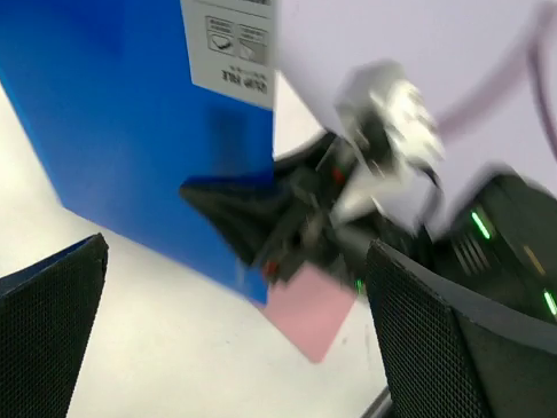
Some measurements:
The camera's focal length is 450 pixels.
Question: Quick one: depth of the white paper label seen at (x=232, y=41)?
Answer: 0.20 m

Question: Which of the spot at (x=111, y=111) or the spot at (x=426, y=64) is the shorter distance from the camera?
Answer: The spot at (x=111, y=111)

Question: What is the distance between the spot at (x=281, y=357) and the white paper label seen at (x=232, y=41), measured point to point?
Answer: 0.51 m

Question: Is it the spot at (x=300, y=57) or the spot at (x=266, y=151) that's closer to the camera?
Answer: The spot at (x=266, y=151)

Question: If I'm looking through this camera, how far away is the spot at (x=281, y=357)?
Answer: 0.63 m

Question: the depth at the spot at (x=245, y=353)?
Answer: 0.61 m

